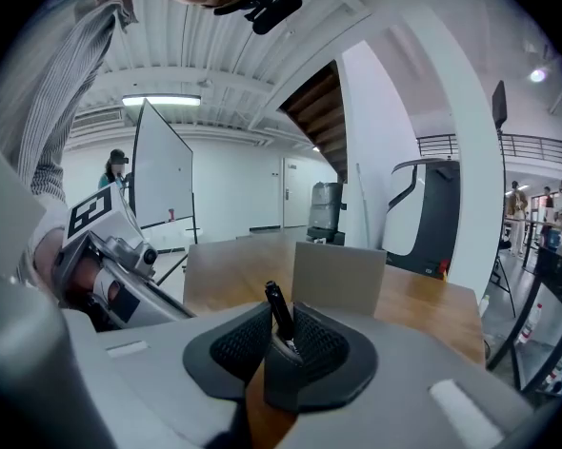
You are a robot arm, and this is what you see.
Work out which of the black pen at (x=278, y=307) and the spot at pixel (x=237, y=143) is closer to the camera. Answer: black pen at (x=278, y=307)
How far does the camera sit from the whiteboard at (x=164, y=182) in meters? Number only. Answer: 1.01
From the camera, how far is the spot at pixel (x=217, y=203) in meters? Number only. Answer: 3.14
